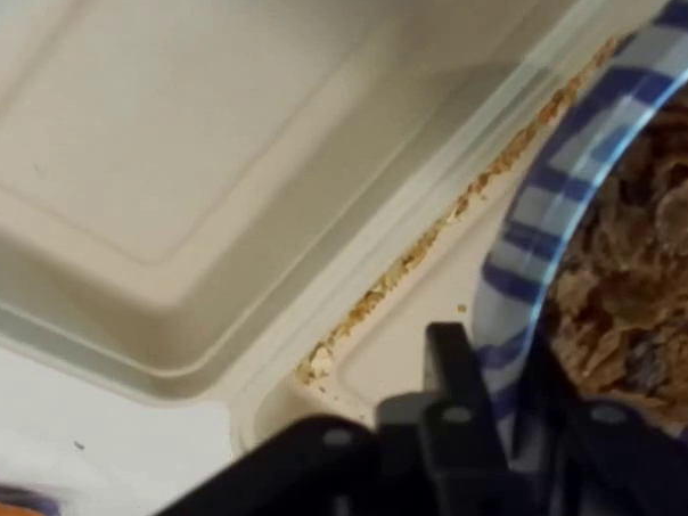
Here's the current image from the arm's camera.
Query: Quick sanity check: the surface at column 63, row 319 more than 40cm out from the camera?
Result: no
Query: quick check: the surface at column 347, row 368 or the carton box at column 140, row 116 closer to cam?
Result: the carton box at column 140, row 116
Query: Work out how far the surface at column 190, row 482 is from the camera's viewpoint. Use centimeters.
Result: approx. 35.5cm
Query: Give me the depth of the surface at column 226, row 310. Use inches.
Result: approx. 11.9in
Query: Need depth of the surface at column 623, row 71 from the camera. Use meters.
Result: approx. 0.133m
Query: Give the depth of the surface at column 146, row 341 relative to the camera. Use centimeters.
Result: approx. 29.9cm
